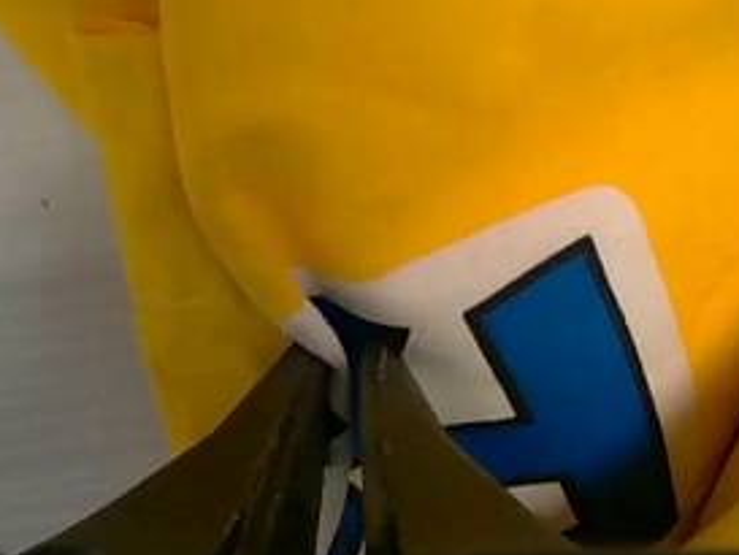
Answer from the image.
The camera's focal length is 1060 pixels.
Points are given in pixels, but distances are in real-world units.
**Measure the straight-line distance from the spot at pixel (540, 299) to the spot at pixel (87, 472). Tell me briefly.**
7.7 cm or so.

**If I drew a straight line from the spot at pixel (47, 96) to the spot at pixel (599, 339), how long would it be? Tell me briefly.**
Approximately 8.6 cm.

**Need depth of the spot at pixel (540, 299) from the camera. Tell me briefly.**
Maybe 15.1 cm.

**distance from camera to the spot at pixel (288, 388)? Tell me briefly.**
12.7 cm, roughly.

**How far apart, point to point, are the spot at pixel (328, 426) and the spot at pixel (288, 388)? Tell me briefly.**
Just about 1.7 cm.

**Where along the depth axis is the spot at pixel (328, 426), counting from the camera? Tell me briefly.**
14.2 cm from the camera.

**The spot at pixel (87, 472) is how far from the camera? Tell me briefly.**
Estimated at 17.1 cm.

